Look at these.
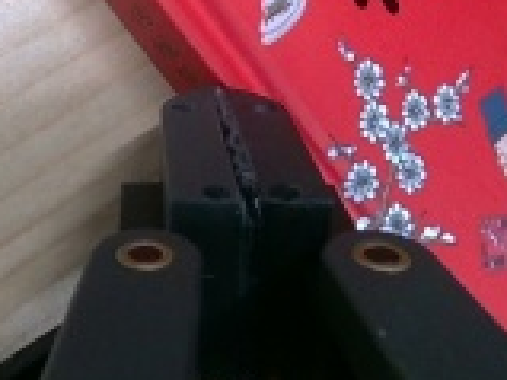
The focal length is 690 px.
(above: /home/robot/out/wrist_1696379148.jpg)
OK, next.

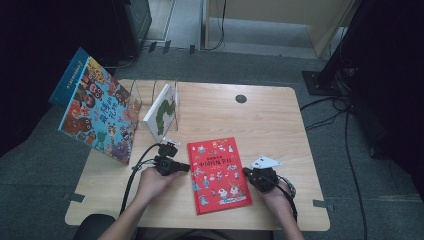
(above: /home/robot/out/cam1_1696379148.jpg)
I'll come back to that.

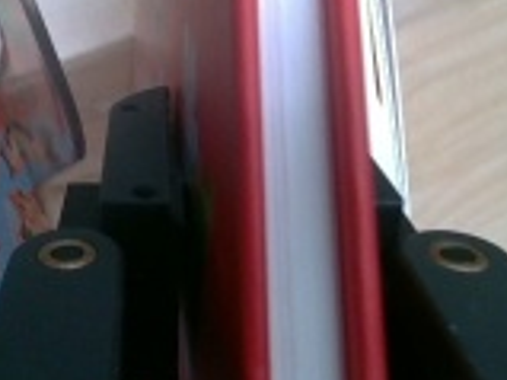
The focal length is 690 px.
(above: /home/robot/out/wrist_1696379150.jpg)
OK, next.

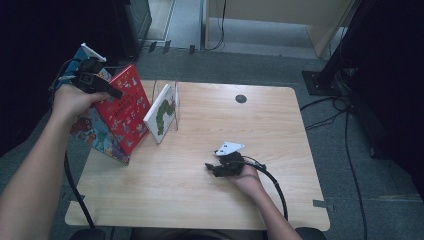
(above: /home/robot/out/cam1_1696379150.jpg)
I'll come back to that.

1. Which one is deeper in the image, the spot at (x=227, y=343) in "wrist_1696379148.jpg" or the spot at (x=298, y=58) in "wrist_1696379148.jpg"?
the spot at (x=298, y=58) in "wrist_1696379148.jpg"
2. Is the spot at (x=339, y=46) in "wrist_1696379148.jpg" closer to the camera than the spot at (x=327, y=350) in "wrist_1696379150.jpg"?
no
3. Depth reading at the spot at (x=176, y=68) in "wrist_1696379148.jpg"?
10.6 cm
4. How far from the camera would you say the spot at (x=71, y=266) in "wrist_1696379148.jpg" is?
9.7 cm
